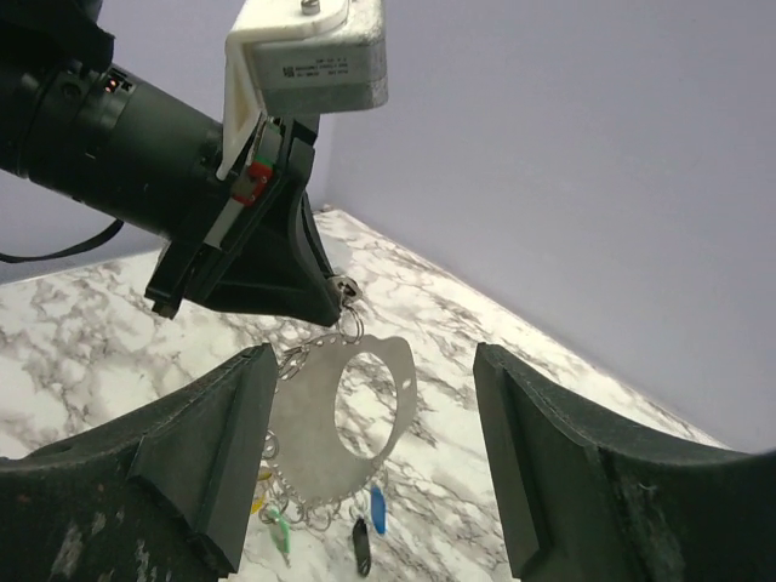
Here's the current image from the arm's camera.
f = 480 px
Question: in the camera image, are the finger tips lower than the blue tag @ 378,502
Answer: No.

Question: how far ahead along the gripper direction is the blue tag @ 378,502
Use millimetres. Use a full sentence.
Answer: Only counting the approach direction, the blue tag @ 378,502 is forward of the fingertip plane by 66 mm.

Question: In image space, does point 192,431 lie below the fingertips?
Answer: Yes.

